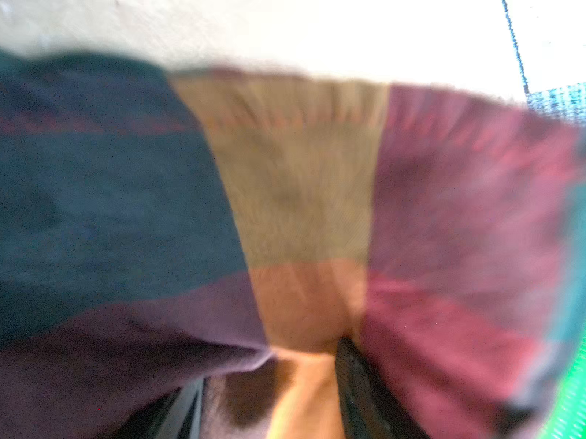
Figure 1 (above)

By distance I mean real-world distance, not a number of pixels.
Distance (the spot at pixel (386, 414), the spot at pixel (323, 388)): 36 mm
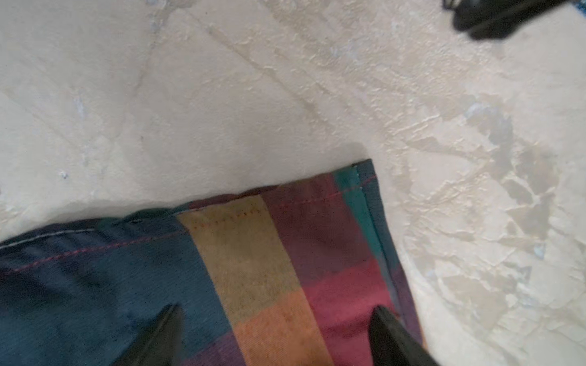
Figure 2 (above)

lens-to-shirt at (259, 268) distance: 122 mm
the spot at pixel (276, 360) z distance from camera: 125 mm
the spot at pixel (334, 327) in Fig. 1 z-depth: 99 mm
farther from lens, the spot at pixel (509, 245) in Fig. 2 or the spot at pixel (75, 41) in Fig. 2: the spot at pixel (509, 245) in Fig. 2
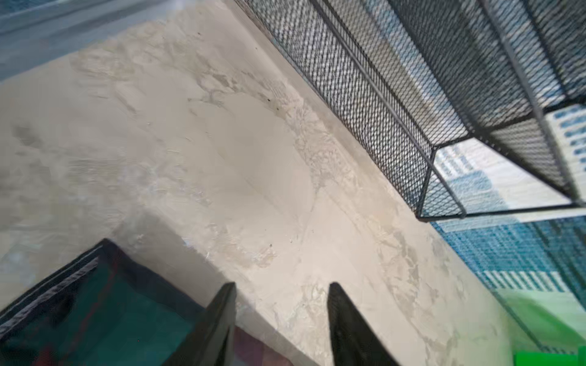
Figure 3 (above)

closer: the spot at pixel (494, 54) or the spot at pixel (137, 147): the spot at pixel (137, 147)
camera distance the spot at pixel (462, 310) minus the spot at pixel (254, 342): 188 mm
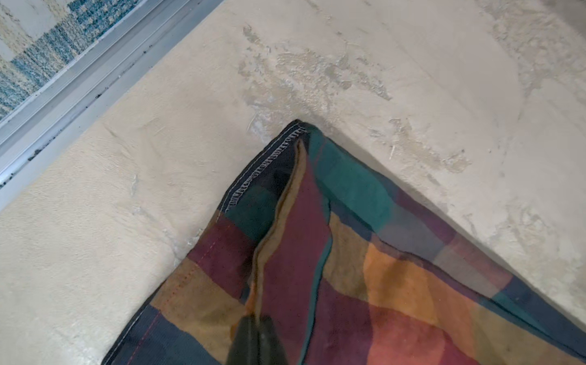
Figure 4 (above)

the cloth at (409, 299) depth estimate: 206 mm
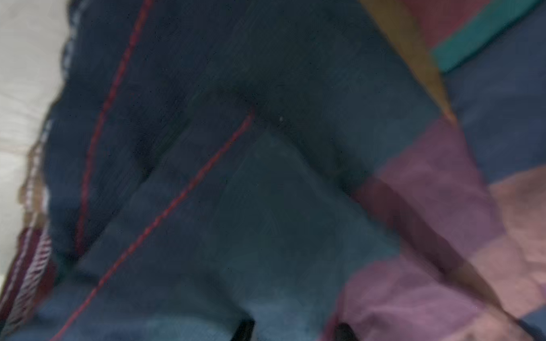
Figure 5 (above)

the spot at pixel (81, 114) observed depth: 78 mm
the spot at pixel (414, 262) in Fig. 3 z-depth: 329 mm
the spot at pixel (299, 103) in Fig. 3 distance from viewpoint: 296 mm
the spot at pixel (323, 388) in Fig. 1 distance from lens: 98 mm
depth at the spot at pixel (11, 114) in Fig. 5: 78 mm
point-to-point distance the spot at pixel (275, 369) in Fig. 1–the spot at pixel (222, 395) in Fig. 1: 20 mm
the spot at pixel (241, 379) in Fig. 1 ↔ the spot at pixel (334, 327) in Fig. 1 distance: 39 mm
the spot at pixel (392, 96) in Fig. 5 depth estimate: 74 mm
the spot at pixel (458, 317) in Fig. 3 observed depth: 351 mm
